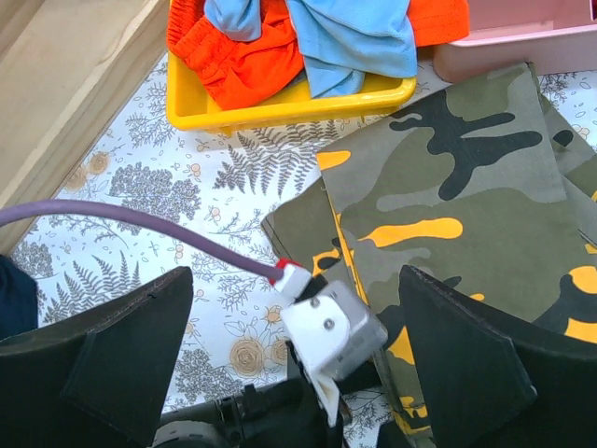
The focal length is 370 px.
In this photo, of the point at (221, 159) and the point at (546, 102), the more distant one is the point at (221, 159).
The camera is separated from the point at (35, 176) by 440 millimeters.
The direct distance between the point at (35, 176) and the point at (546, 102) works out to 560 millimeters.
Measured from the camera, the point at (526, 317) is 303 millimeters away.
